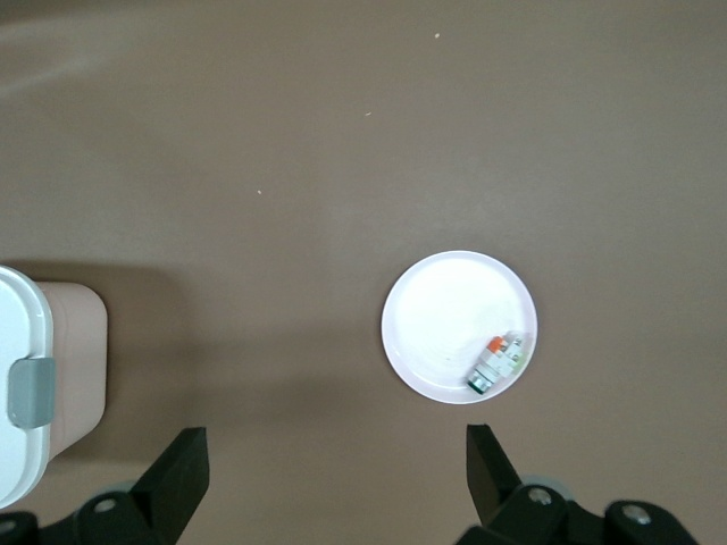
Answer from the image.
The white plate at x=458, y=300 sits 0.542 m from the camera.
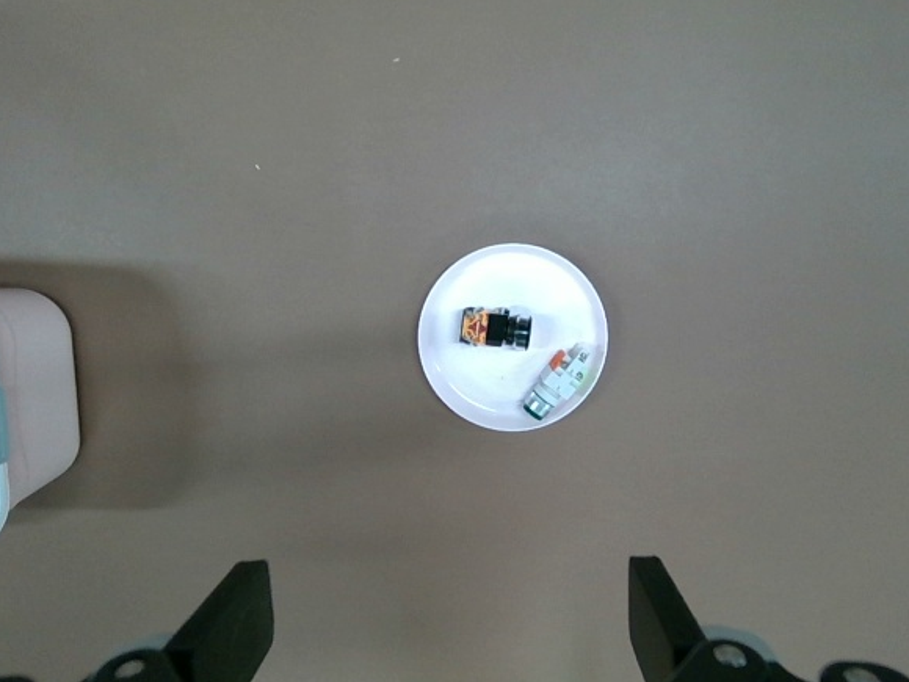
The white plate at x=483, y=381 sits 0.614 m from the camera.
